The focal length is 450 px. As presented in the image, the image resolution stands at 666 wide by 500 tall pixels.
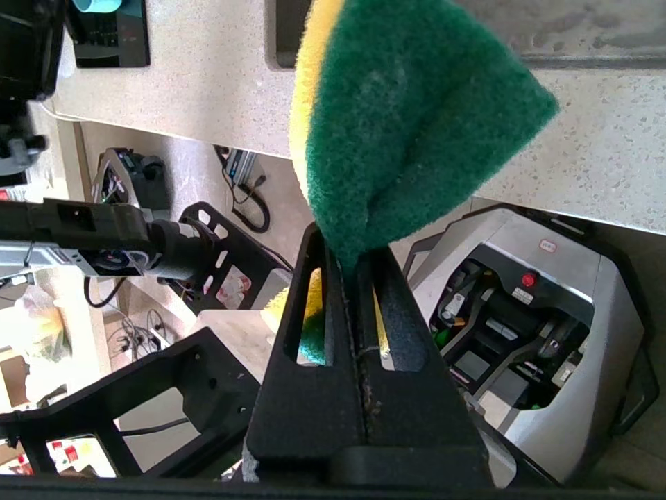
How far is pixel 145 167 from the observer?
89.75 inches

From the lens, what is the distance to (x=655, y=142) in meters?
0.31

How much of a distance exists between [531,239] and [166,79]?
0.77m

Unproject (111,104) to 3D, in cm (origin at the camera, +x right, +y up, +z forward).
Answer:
(-41.9, 27.4, 81.2)

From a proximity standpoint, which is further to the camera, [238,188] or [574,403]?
[238,188]

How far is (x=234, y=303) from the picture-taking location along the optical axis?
65.3 cm

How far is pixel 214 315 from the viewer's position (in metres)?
0.38

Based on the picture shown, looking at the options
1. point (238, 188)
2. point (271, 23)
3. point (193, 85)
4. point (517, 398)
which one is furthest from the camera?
point (238, 188)

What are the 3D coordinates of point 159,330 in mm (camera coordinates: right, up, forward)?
(-1174, -542, 2929)

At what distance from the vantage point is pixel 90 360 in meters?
1.32

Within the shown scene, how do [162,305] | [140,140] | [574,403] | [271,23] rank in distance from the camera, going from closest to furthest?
1. [271,23]
2. [574,403]
3. [140,140]
4. [162,305]

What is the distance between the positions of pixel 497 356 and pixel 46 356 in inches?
52.97

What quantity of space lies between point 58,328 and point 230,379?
1.36 m

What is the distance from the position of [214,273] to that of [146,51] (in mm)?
370

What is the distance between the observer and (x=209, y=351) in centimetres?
33.8

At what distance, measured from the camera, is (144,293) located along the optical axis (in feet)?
9.91

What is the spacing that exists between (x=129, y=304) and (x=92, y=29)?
2.74 m

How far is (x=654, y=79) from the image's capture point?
11.78 inches

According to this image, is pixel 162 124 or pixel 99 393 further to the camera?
pixel 162 124

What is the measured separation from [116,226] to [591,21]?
1.712ft

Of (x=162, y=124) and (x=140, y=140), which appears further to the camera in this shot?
(x=140, y=140)

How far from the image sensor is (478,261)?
1.06m

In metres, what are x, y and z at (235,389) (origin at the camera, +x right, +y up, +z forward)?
(-0.071, -0.100, 0.315)
